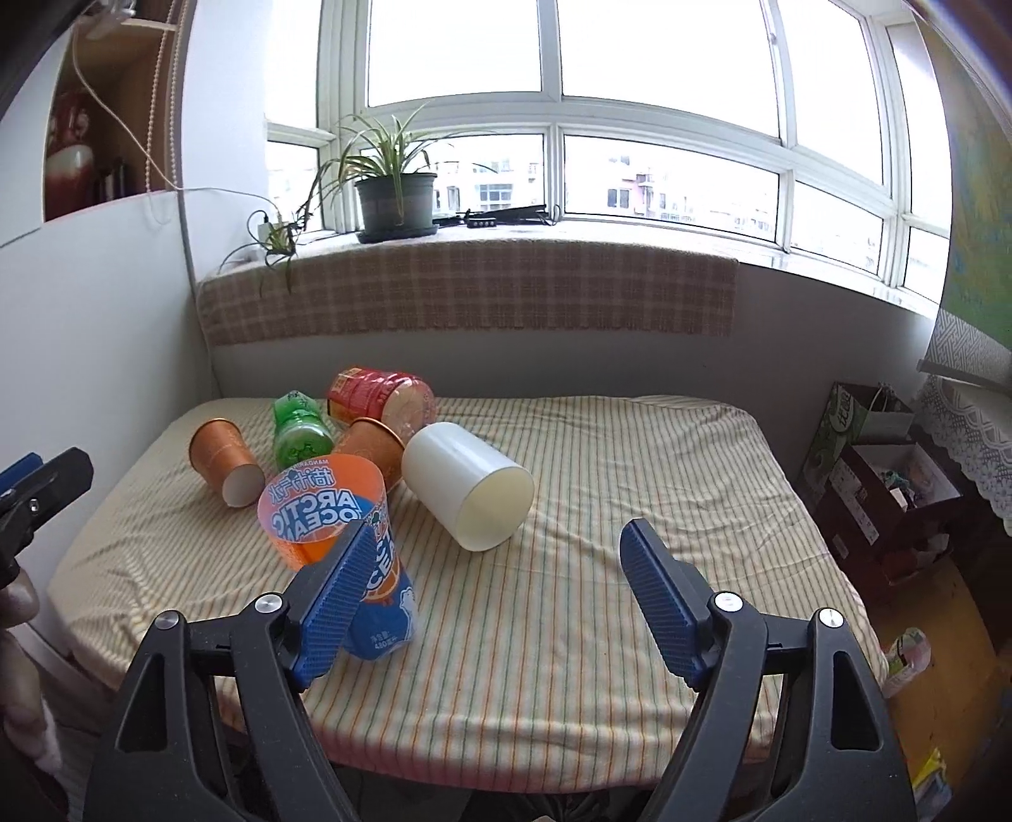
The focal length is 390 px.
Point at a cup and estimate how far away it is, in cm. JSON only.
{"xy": [467, 484], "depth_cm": 25.3}
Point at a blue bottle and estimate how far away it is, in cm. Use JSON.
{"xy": [382, 624], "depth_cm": 18.7}
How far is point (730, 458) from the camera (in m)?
0.36
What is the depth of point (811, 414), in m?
0.58
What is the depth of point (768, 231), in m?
1.05
